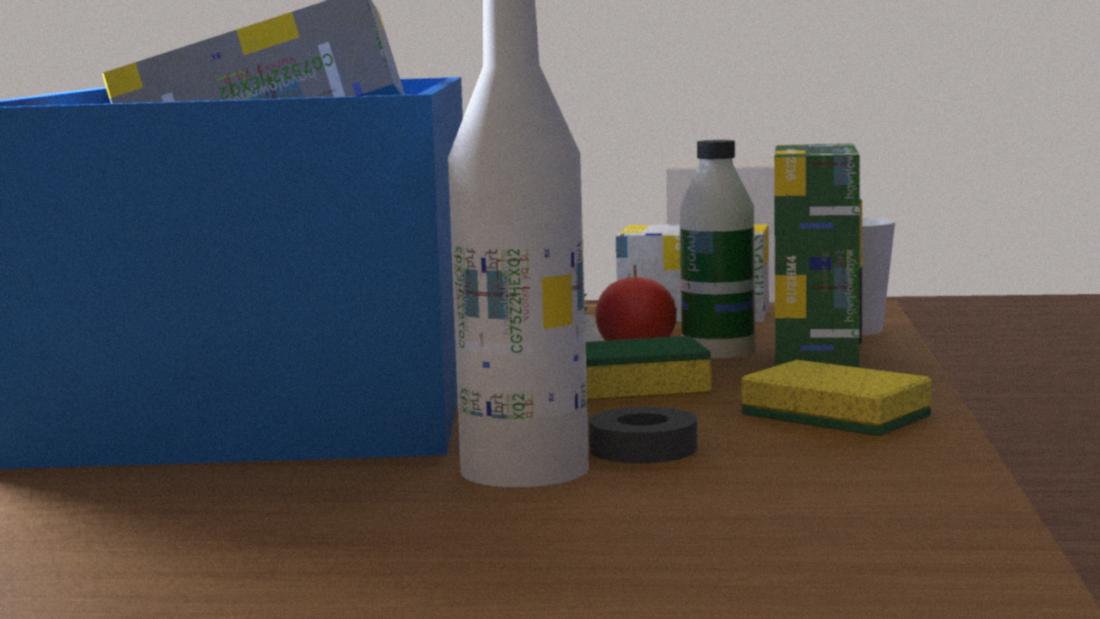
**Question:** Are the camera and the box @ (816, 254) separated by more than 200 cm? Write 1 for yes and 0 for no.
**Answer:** 0

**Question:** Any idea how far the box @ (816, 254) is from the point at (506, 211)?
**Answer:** 32.0 cm

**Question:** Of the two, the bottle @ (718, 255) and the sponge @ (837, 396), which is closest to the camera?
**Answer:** The sponge

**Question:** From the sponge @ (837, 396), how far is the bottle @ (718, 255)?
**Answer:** 25.1 cm

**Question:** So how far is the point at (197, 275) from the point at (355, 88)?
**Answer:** 24.6 cm

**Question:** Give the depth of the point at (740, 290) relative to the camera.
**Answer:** 125.9 cm

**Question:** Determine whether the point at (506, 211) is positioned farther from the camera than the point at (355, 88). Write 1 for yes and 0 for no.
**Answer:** 0

